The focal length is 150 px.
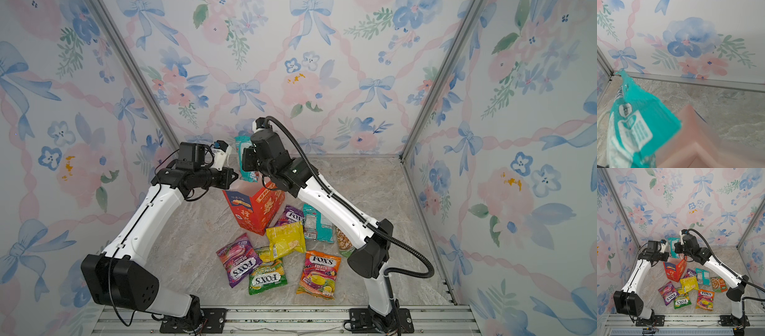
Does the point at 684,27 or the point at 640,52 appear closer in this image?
the point at 684,27

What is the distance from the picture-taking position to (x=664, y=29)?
0.490 meters

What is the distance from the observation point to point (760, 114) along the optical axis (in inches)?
19.89

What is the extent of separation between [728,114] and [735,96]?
61 millimetres

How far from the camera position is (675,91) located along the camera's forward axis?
0.582 meters

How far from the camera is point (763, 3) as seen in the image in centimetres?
40.7

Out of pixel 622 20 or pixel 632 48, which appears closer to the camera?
pixel 622 20

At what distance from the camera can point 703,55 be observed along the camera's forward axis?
1.767ft

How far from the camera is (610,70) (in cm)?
70.8

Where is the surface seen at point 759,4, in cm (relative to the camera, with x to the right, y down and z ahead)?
(15.0, -15.4, 41.0)

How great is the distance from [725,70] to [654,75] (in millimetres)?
248

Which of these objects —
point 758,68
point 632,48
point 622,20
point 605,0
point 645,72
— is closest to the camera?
point 605,0

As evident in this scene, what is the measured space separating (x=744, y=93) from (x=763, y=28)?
0.571ft

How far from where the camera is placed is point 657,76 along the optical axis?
2.099 ft

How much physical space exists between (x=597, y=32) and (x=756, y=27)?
0.499m

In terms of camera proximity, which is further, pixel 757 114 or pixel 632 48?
pixel 632 48

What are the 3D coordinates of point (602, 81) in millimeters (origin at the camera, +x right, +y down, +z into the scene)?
(-380, -13, 691)

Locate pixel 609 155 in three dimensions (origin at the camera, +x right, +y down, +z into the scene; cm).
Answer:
(-3.3, 3.3, 6.7)

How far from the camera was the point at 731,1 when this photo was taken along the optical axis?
40.8 centimetres

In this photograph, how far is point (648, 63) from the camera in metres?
0.627

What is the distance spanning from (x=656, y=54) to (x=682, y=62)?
0.319ft

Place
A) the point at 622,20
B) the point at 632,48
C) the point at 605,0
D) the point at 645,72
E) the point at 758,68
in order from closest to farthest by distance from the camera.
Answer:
the point at 605,0
the point at 622,20
the point at 758,68
the point at 632,48
the point at 645,72

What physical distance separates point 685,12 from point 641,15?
5.07 inches
